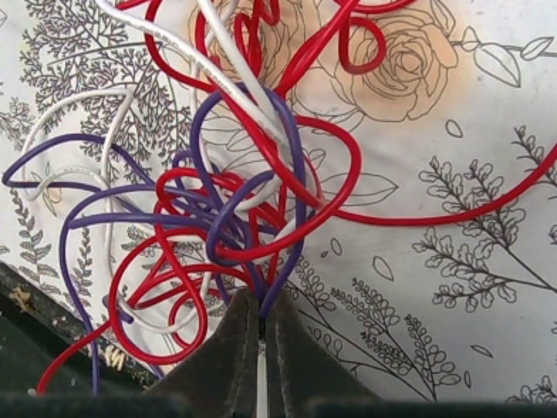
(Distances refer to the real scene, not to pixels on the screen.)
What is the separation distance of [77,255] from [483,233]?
0.133 m

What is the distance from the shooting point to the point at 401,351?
0.137 metres

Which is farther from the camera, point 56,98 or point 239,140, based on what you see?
point 56,98

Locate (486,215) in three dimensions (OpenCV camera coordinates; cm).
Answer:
(4.6, 0.1, 12.4)

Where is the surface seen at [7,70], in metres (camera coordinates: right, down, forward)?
(-0.096, -0.049, 0.197)

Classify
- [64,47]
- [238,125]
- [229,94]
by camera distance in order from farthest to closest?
[64,47] → [238,125] → [229,94]

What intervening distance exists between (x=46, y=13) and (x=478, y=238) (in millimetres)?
152

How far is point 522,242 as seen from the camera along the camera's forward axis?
0.397 feet

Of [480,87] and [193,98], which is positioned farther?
[193,98]

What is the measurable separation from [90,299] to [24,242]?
0.037 meters

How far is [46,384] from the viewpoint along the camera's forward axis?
211mm

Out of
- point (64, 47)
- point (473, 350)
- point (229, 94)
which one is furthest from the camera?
point (64, 47)

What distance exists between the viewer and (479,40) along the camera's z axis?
0.121 m

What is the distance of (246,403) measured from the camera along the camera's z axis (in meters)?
0.077

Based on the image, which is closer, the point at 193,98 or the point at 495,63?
the point at 495,63

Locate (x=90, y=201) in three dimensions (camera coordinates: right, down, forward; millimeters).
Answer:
(-62, -3, 183)

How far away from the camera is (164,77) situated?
163mm

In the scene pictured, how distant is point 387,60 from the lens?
0.131 m

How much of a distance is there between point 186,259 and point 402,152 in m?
0.071

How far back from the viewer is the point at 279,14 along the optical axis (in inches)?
5.62

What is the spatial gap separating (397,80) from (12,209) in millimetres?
150

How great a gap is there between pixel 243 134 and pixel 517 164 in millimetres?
70

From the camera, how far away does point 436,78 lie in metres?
0.126
